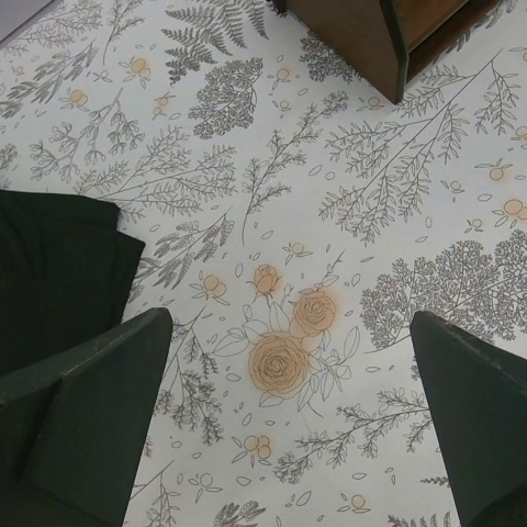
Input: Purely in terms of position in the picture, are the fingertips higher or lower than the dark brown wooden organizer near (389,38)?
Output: Lower.
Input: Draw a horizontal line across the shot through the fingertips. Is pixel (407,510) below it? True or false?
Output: True.
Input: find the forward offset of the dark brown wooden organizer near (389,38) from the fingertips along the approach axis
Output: 17.6 cm.
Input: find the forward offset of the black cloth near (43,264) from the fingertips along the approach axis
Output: 11.5 cm.
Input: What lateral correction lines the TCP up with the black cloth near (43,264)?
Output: Left 18.0 cm.
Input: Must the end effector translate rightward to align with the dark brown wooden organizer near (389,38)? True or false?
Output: True.
